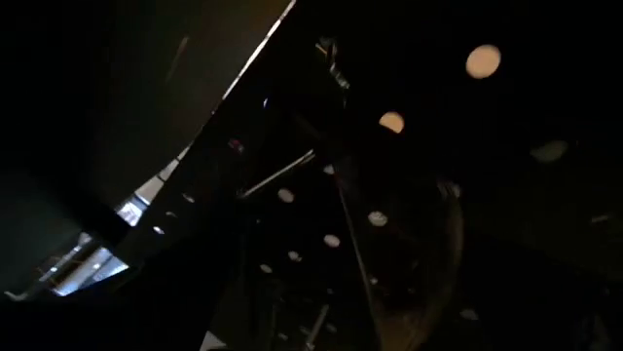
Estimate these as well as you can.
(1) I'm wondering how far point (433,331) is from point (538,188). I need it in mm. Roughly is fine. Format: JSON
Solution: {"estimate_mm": 101}
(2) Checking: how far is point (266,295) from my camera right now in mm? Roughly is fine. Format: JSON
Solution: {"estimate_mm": 214}
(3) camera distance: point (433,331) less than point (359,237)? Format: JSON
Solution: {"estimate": false}
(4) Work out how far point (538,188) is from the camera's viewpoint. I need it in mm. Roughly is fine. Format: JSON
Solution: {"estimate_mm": 96}
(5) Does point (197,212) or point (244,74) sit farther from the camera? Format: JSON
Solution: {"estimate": "point (197,212)"}
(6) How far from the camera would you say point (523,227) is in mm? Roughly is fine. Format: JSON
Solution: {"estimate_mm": 106}
